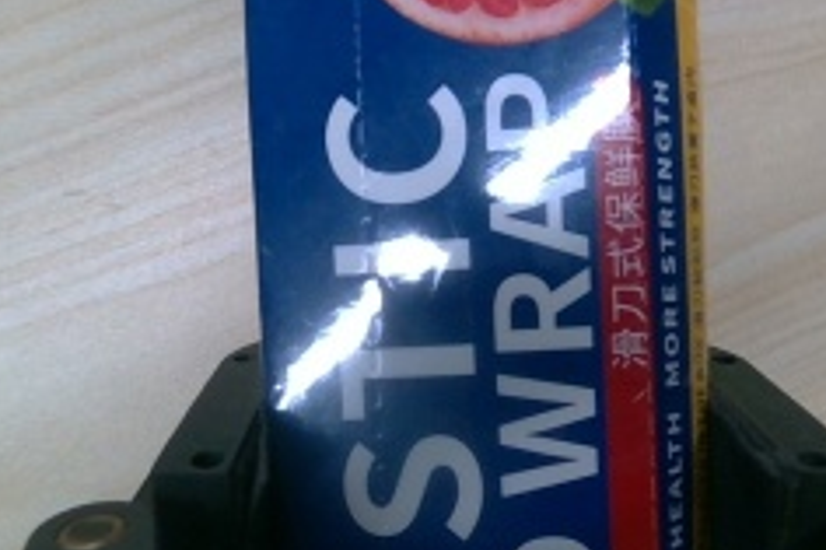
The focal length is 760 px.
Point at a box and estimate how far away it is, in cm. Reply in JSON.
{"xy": [470, 57], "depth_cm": 7.1}
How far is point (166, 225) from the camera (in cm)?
13.0
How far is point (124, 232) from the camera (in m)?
0.130
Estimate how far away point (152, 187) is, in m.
0.130
